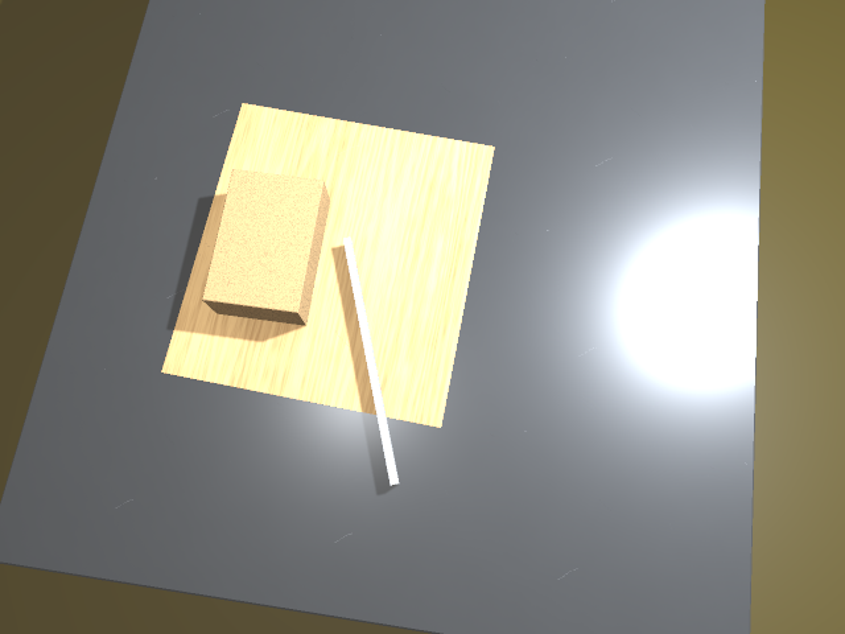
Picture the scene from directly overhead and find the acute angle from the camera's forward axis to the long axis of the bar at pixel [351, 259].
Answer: About 10°.
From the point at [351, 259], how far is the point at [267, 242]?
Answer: About 9.0 cm.
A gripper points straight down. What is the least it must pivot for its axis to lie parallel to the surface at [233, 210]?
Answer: About 90°.
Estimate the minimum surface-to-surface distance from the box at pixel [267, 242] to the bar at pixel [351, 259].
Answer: About 2.5 cm.
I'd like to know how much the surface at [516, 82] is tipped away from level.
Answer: About 0°.
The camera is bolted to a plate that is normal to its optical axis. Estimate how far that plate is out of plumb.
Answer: About 75°.
